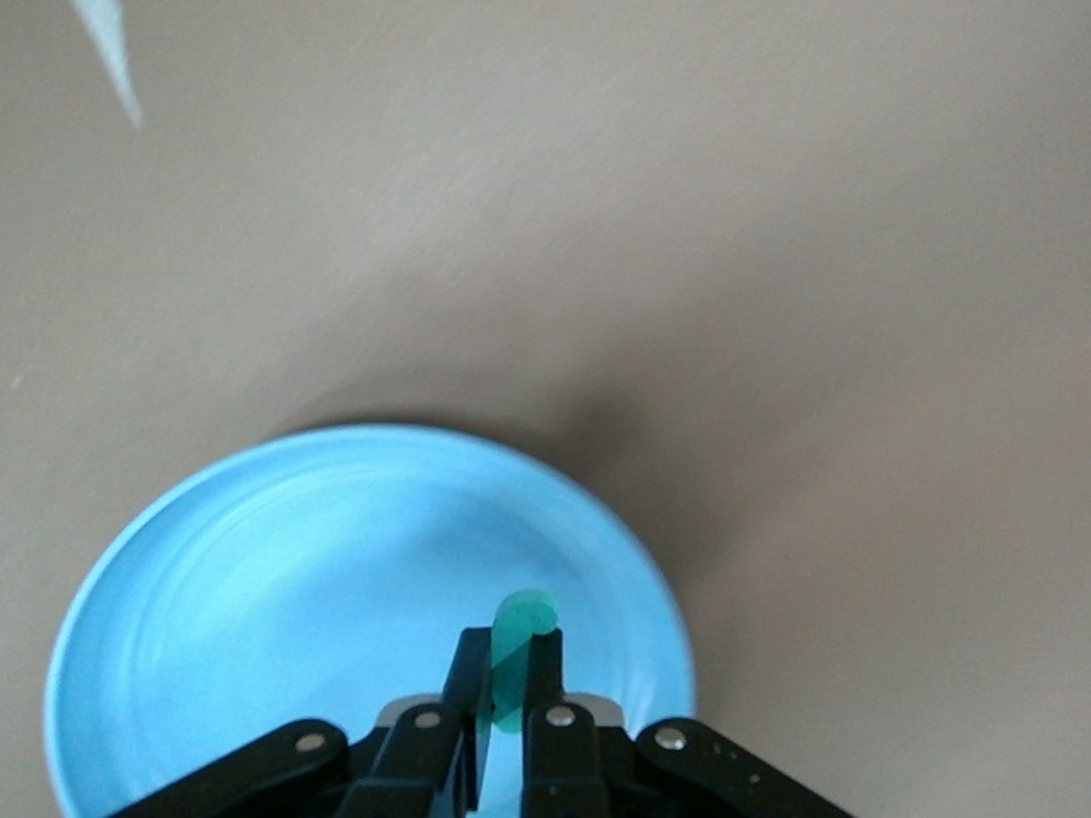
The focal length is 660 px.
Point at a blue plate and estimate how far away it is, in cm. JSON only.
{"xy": [309, 578], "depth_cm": 21.6}
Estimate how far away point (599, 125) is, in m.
0.204
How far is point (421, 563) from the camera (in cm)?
21.8
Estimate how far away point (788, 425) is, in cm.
22.7
